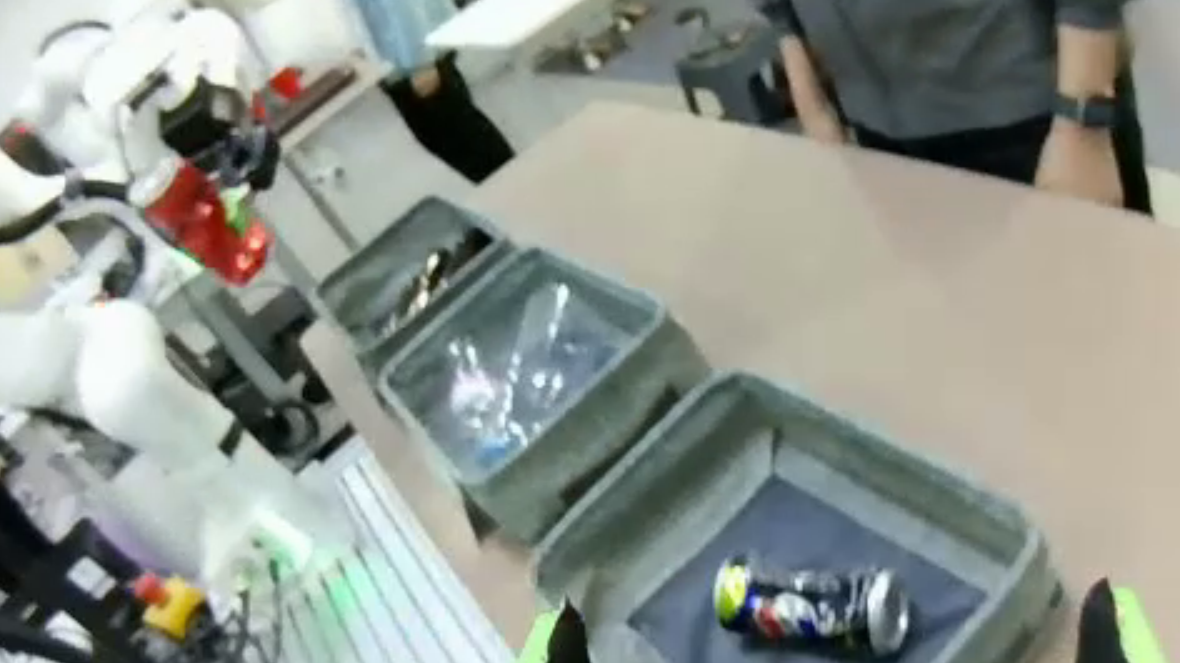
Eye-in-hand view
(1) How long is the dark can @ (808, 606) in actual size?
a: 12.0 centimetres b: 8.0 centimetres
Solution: a
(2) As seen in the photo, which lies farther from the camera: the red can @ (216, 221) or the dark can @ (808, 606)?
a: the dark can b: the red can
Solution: b
